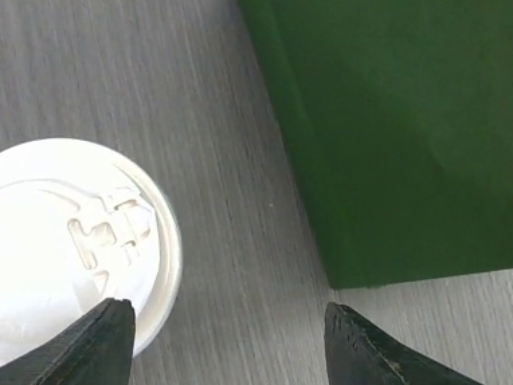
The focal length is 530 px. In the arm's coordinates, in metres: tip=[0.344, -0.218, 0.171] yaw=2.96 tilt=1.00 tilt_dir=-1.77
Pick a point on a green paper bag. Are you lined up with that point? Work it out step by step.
Green paper bag: at (468, 79)
Where the gripper would land if it went straight down: (224, 315)
Gap right in the image ~ 0.059 m
Gap up in the image ~ 0.058 m
Image right, in the arm's axes = (cos(yaw), sin(yaw)) = (cos(2.96), sin(2.96)) = (-0.984, 0.181)
Image up, in the arm's axes = (-sin(yaw), cos(yaw)) = (-0.181, -0.984)
Move = gap right * image right + gap up * image up = 0.059 * (-0.984, 0.181) + 0.058 * (-0.181, -0.984) = (-0.069, -0.046) m
Target = tip + move = (0.344, -0.218) + (-0.069, -0.046) = (0.275, -0.264) m
Distance to move = sqrt((-0.069)**2 + (-0.046)**2) = 0.083 m
Lined up (within 0.02 m)? 0.083 >= 0.02, so no
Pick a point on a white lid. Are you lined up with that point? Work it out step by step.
White lid: at (58, 227)
Where the gripper would land if it went straight down: (224, 315)
Gap right in the image ~ -0.061 m
Gap up in the image ~ 0.031 m
Image right, in the arm's axes = (cos(yaw), sin(yaw)) = (cos(2.96), sin(2.96)) = (-0.984, 0.181)
Image up, in the arm's axes = (-sin(yaw), cos(yaw)) = (-0.181, -0.984)
Move = gap right * image right + gap up * image up = -0.061 * (-0.984, 0.181) + 0.031 * (-0.181, -0.984) = (0.054, -0.042) m
Target = tip + move = (0.344, -0.218) + (0.054, -0.042) = (0.398, -0.260) m
Distance to move = sqrt(0.054**2 + (-0.042)**2) = 0.068 m
Lined up (within 0.02 m)? 0.068 >= 0.02, so no
